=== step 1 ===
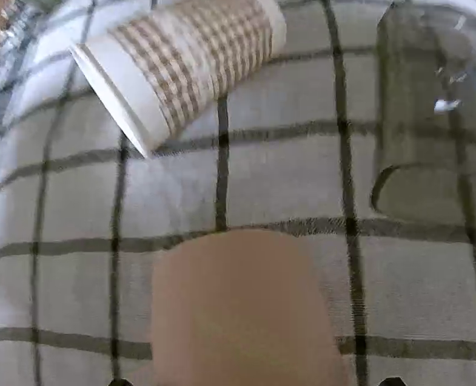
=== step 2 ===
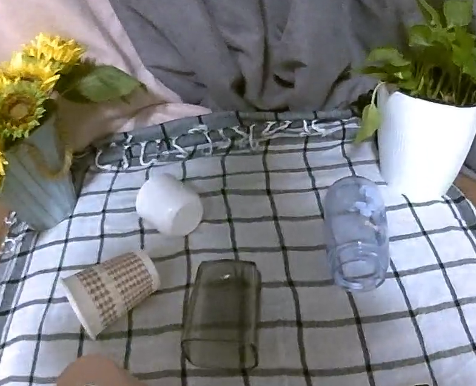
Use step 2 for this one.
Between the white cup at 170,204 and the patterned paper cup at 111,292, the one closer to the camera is the patterned paper cup.
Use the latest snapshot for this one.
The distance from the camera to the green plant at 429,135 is 40 cm.
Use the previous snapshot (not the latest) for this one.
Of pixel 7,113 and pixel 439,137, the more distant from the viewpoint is pixel 7,113.
